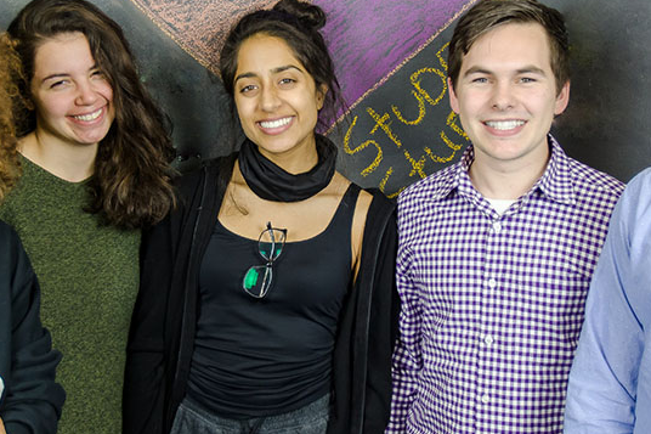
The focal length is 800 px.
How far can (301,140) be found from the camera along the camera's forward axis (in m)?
1.66

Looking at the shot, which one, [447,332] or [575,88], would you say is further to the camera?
[575,88]

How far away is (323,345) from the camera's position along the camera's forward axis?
164cm

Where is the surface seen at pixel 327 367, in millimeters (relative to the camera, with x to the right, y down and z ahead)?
(2, 305, 1656)

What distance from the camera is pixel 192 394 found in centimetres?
165

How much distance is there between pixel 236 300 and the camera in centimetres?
162

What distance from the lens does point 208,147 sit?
1960 millimetres

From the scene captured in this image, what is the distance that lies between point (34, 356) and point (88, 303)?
0.34 m

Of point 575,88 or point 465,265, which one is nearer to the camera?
point 465,265

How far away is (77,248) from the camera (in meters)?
1.61

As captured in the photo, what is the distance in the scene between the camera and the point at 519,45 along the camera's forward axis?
60.6 inches

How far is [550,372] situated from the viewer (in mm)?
1485

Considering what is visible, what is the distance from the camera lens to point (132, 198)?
5.37 feet

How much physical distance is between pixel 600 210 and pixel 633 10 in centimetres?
63

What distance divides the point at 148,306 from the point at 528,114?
0.85 meters

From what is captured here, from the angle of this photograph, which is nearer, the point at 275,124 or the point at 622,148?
the point at 275,124

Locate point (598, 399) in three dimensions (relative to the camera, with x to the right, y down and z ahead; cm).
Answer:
(42, 28, 129)

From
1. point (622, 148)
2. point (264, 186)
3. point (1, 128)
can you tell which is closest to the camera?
point (1, 128)

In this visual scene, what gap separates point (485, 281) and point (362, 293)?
244 mm

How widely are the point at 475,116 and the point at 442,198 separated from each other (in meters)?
0.18

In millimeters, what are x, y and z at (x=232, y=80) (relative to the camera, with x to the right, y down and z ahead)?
(-203, -297, 1709)

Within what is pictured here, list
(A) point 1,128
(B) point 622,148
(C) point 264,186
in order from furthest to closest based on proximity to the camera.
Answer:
(B) point 622,148 > (C) point 264,186 > (A) point 1,128

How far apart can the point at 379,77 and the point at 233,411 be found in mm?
837
